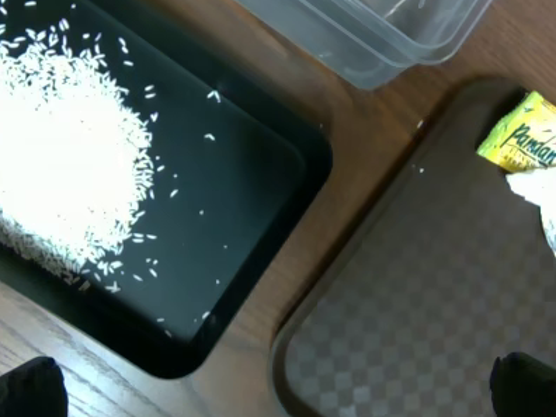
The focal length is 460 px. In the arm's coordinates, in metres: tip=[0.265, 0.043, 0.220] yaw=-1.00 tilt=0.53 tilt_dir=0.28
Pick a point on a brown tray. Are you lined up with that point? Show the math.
Brown tray: at (445, 292)
Spot straight below the gripper: (219, 280)
Offset right in the picture: about 0.168 m
Offset up in the picture: about -0.009 m
Picture right, in the arm's axes = (cos(yaw), sin(yaw)) = (cos(-1.00), sin(-1.00)) = (0.540, -0.841)
Picture up, in the arm's axes = (-sin(yaw), cos(yaw)) = (0.841, 0.540)
Move = offset right * picture right + offset up * picture up = 0.168 * (0.540, -0.841) + (-0.009) * (0.841, 0.540) = (0.083, -0.146) m
New position = tip + move = (0.265, 0.043) + (0.083, -0.146) = (0.348, -0.103) m
Distance to move = sqrt(0.083^2 + (-0.146)^2) = 0.168 m
Lined up (within 0.02 m)? 0.168 >= 0.02, so no
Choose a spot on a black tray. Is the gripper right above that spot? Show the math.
Black tray: at (246, 177)
Spot straight below the gripper: (219, 280)
Offset right in the picture: about 0.017 m
Offset up in the picture: about 0.073 m
Picture right, in the arm's axes = (cos(yaw), sin(yaw)) = (cos(-1.00), sin(-1.00)) = (0.540, -0.841)
Picture up, in the arm's axes = (-sin(yaw), cos(yaw)) = (0.841, 0.540)
Move = offset right * picture right + offset up * picture up = 0.017 * (0.540, -0.841) + 0.073 * (0.841, 0.540) = (0.071, 0.025) m
New position = tip + move = (0.265, 0.043) + (0.071, 0.025) = (0.336, 0.068) m
Distance to move = sqrt(0.071^2 + 0.025^2) = 0.075 m
Lined up (within 0.02 m)? 0.075 >= 0.02, so no
